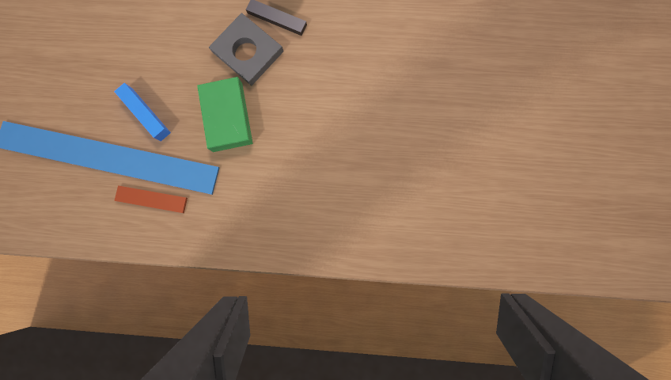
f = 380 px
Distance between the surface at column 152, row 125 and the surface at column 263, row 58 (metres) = 0.148
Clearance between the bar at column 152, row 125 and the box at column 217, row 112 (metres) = 0.046
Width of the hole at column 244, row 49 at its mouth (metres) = 0.029
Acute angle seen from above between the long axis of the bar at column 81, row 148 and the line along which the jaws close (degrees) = 13
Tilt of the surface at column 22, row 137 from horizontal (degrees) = 0
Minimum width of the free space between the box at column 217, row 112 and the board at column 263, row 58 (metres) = 0.005
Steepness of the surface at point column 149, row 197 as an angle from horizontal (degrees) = 0
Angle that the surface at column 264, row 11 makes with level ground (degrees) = 1
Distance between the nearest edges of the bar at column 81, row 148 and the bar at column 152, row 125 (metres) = 0.016
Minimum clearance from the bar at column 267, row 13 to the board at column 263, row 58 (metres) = 0.007
